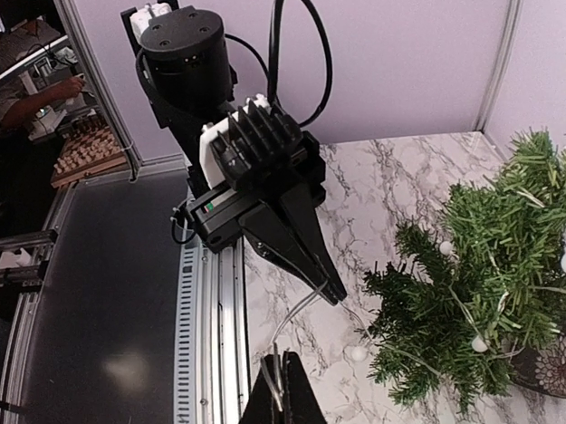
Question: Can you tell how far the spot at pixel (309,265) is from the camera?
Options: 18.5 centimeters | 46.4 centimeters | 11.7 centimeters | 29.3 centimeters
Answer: 18.5 centimeters

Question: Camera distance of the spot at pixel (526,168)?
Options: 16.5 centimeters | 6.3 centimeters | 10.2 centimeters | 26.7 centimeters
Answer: 16.5 centimeters

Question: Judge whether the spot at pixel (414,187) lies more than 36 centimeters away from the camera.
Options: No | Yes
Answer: Yes

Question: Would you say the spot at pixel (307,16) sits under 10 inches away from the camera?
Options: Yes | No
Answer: No

